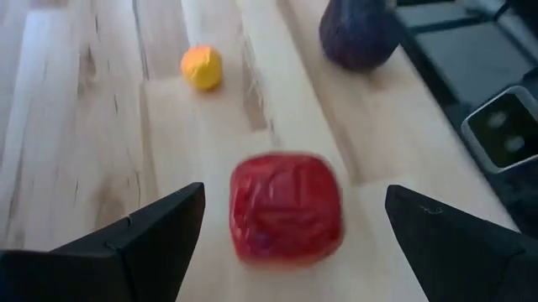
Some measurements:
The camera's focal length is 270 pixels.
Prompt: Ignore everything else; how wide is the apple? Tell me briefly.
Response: The apple is roughly 0.051 metres across.

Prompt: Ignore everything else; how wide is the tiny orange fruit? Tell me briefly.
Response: A gripper closing on the tiny orange fruit needs an opening of about 0.029 metres.

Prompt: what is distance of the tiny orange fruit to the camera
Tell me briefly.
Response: In this image, the depth of the tiny orange fruit is roughly 0.193 metres.

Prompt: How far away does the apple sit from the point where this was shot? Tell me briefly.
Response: The depth of the apple is 0.122 metres.

